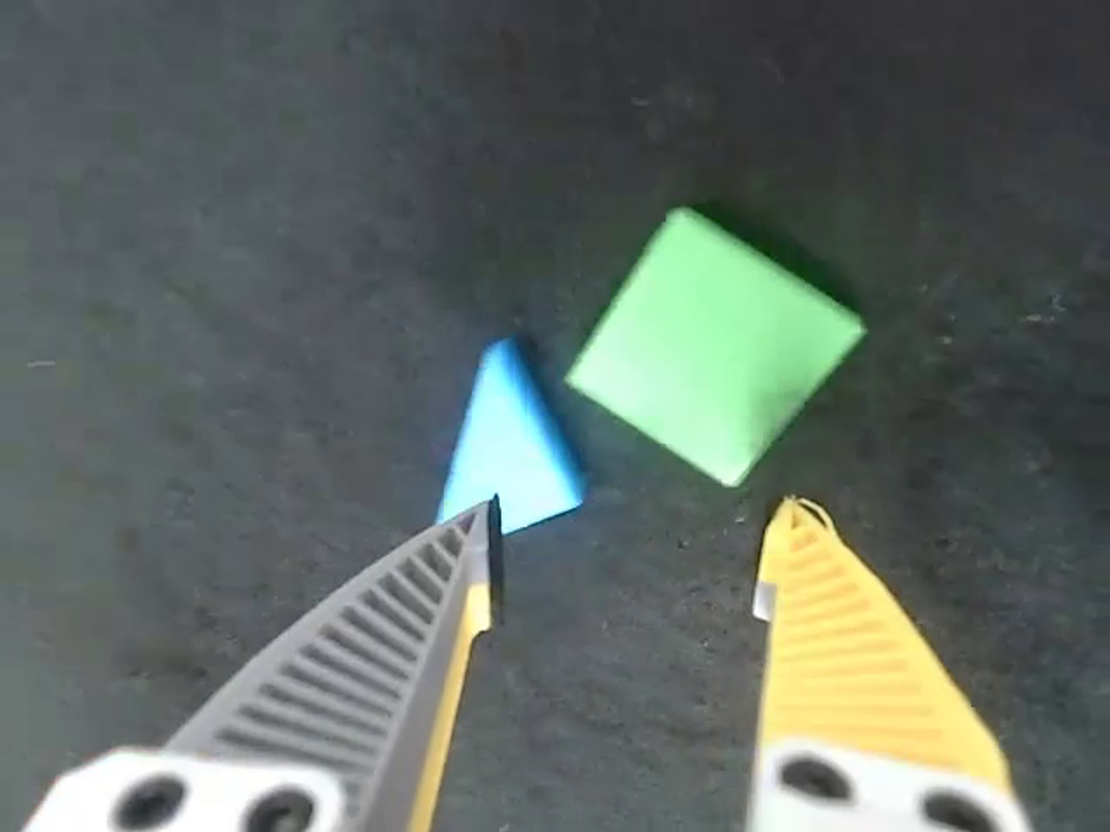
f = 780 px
1. Which one is less deep in the scene, the green square block or the small blue triangle? Reply in plain English.
When the green square block and the small blue triangle are compared by distance to the camera, the closer is the green square block.
2. the green square block broader than 0.9in
yes
